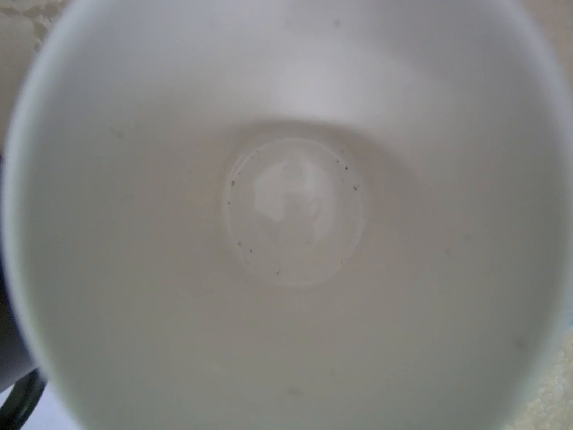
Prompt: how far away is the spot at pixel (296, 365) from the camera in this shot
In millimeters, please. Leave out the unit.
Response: 65

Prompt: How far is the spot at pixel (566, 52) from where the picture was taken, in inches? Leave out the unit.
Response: 5.8

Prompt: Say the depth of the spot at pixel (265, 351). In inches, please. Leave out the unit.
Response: 2.6

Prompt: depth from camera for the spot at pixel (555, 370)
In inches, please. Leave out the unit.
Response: 6.0

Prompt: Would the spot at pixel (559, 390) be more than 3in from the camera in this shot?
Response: Yep.

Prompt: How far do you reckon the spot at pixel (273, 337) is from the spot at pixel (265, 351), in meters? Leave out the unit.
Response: 0.005

